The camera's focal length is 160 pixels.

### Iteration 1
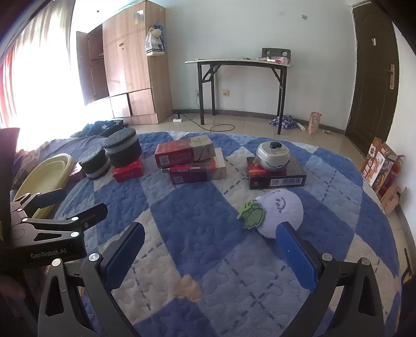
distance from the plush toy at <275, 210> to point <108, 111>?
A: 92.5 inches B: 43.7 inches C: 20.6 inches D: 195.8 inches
A
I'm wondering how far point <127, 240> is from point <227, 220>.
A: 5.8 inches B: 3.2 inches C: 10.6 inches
A

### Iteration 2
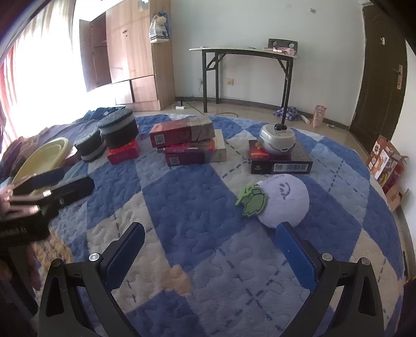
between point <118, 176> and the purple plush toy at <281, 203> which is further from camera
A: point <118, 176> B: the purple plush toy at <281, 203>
A
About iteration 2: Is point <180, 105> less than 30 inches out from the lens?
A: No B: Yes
A

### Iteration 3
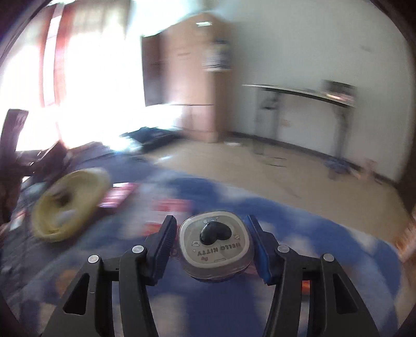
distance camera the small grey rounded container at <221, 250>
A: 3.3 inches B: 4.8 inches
A

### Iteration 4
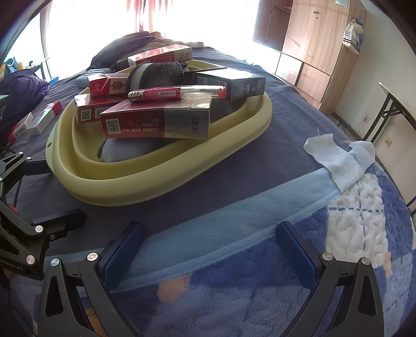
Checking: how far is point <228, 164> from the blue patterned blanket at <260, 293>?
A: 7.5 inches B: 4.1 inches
B
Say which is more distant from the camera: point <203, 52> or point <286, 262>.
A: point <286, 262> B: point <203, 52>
B
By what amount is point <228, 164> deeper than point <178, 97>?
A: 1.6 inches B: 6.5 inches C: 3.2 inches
A
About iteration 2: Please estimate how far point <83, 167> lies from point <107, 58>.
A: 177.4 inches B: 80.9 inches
B
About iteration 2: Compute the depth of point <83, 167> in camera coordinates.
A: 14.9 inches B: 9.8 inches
B
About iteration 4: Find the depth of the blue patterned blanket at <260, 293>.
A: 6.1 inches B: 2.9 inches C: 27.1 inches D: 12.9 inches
B
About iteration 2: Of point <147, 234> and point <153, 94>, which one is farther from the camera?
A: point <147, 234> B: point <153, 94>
B
